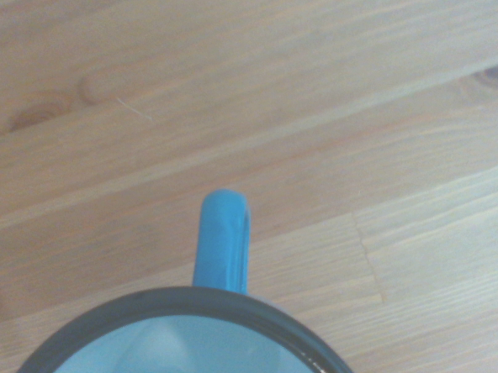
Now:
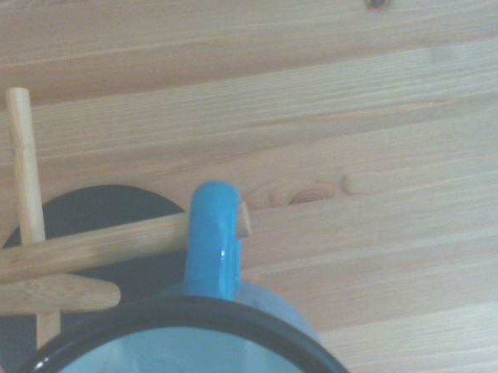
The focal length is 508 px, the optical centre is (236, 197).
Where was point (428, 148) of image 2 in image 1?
[198, 22]
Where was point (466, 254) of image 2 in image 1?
[259, 163]
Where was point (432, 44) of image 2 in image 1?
out of view
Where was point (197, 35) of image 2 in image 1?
out of view
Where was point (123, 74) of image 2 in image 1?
out of view
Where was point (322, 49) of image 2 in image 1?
out of view
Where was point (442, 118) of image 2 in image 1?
out of view
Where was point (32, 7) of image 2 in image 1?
out of view
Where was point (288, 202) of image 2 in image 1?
[10, 129]
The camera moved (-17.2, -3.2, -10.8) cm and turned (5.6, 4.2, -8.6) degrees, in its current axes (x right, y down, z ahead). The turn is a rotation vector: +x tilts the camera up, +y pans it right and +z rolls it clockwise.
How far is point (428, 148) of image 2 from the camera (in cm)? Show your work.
Match in image 1: (198, 22)
Lens distortion: small
Without the rotation = (198, 22) rotated by (-5.6, -4.2, 8.6) degrees = (184, 69)
Shift in x = 184 - 428 = -244 px
Pixels from centre = 184 - 236 = -52 px
Depth = (focal length * move right - pixels from centre * move ahead) / shift = (508 * (-17.2) - (-52) * (-10.8)) / (-244) = (-8737.6 - 561.6) / (-244) = -9299.2 / (-244) = 38.1 cm
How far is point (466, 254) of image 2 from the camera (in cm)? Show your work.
Match in image 1: (259, 163)
Lens distortion: small
Without the rotation = (259, 163) rotated by (-5.6, -4.2, 8.6) degrees = (223, 214)
Shift in x = 223 - 466 = -243 px
Pixels from centre = 223 - 236 = -13 px
Depth = (focal length * move right - pixels from centre * move ahead) / shift = (508 * (-17.2) - (-13) * (-10.8)) / (-243) = (-8737.6 - 140.4) / (-243) = -8878 / (-243) = 36.5 cm
